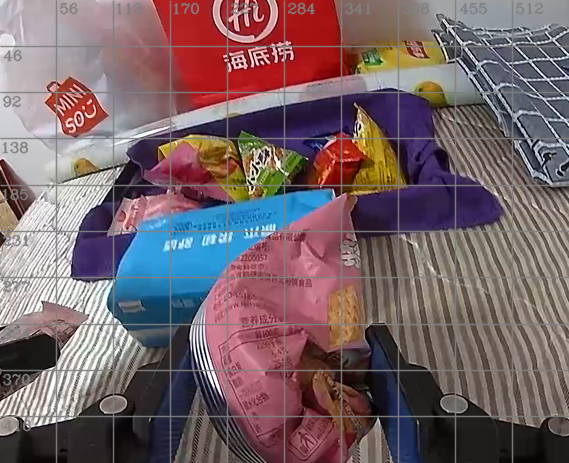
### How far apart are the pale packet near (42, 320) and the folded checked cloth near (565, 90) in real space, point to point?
55.5 centimeters

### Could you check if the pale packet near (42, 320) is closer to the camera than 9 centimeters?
No

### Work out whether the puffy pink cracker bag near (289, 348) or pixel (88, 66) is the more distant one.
Pixel (88, 66)

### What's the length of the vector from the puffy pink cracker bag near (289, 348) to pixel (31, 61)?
55.5 centimeters

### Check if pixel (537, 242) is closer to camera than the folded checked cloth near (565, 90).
Yes

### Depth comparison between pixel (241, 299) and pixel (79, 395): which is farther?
Pixel (79, 395)

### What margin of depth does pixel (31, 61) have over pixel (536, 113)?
10.6 centimeters

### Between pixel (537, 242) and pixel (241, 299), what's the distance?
26.0 centimeters

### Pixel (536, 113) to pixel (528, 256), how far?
16.5 centimeters

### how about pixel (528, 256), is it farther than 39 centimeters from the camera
No

